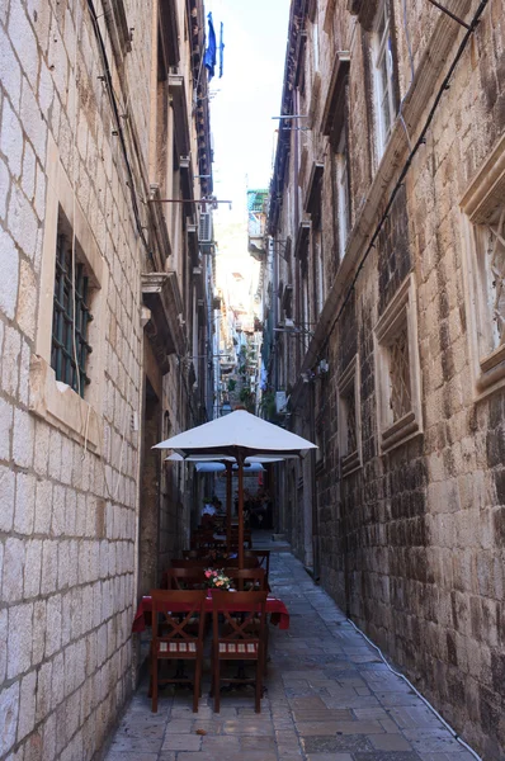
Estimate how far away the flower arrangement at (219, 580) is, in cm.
646.5
